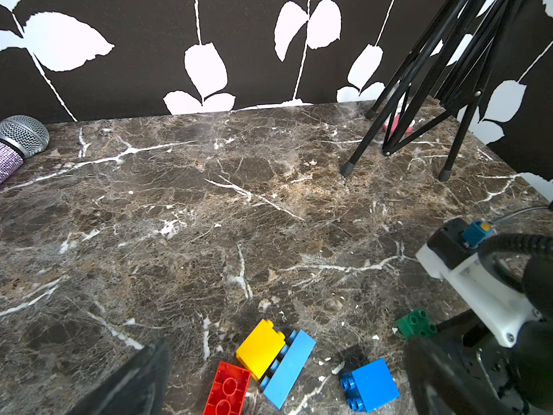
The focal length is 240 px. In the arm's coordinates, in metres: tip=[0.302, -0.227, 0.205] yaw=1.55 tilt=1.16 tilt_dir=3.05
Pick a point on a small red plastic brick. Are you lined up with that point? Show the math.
Small red plastic brick: at (231, 381)
Where the gripper would land, going straight down: (254, 392)
Gap right in the image ≈ -0.022 m
Gap up in the image ≈ 0.007 m
Image right, in the arm's axes = (cos(yaw), sin(yaw)) = (cos(1.55), sin(1.55)) = (0.021, 1.000)
Image up, in the arm's axes = (-sin(yaw), cos(yaw)) = (-1.000, 0.021)
Move = gap right × image right + gap up × image up = -0.022 × (0.021, 1.000) + 0.007 × (-1.000, 0.021) = (-0.007, -0.022) m
Target = tip + move = (0.302, -0.227) + (-0.007, -0.022) = (0.295, -0.249) m
Length of the move = √((-0.007)² + (-0.022)²) = 0.023 m
Lined up (within 0.02 m)? 0.023 ≥ 0.02, so no
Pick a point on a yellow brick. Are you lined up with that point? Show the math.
Yellow brick: at (262, 345)
Where the gripper would land, going straight down: (254, 392)
Gap right in the image ≈ 0.004 m
Gap up in the image ≈ 0.033 m
Image right, in the arm's axes = (cos(yaw), sin(yaw)) = (cos(1.55), sin(1.55)) = (0.021, 1.000)
Image up, in the arm's axes = (-sin(yaw), cos(yaw)) = (-1.000, 0.021)
Move = gap right × image right + gap up × image up = 0.004 × (0.021, 1.000) + 0.033 × (-1.000, 0.021) = (-0.033, 0.005) m
Target = tip + move = (0.302, -0.227) + (-0.033, 0.005) = (0.269, -0.222) m
Length of the move = √((-0.033)² + 0.005²) = 0.033 m
Lined up (within 0.02 m)? 0.033 ≥ 0.02, so no
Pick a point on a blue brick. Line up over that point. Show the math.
Blue brick: at (368, 384)
Where the gripper would land, going straight down: (254, 392)
Gap right in the image ≈ 0.107 m
Gap up in the image ≈ 0.005 m
Image right, in the arm's axes = (cos(yaw), sin(yaw)) = (cos(1.55), sin(1.55)) = (0.021, 1.000)
Image up, in the arm's axes = (-sin(yaw), cos(yaw)) = (-1.000, 0.021)
Move = gap right × image right + gap up × image up = 0.107 × (0.021, 1.000) + 0.005 × (-1.000, 0.021) = (-0.003, 0.107) m
Target = tip + move = (0.302, -0.227) + (-0.003, 0.107) = (0.299, -0.120) m
Length of the move = √((-0.003)² + 0.107²) = 0.107 m
Lined up before moving (within 0.02 m)? 0.107 ≥ 0.02, so no
